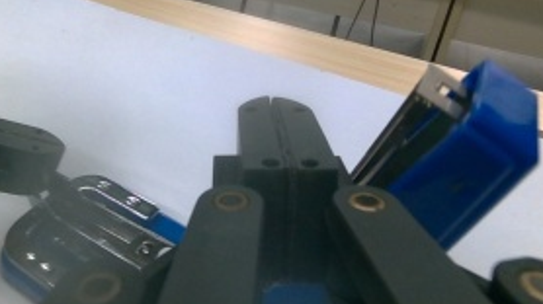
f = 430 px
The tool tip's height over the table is 9.2 cm.
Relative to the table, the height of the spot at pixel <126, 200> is 1.7 cm.
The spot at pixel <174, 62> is 0.0 cm above the table.
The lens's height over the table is 16.4 cm.
